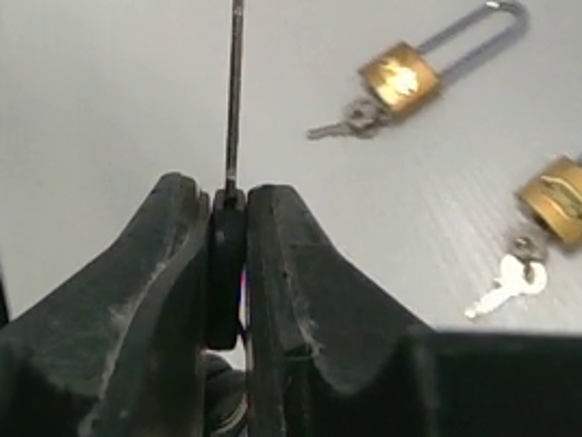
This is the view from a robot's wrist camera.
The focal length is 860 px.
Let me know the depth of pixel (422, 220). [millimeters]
about 367 mm
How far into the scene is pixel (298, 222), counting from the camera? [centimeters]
about 11.8 cm
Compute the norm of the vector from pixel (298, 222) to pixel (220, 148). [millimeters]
about 295 mm
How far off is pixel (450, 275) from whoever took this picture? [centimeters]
about 35.5 cm
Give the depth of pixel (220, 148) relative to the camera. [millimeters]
about 409 mm
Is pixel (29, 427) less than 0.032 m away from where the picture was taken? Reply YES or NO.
NO
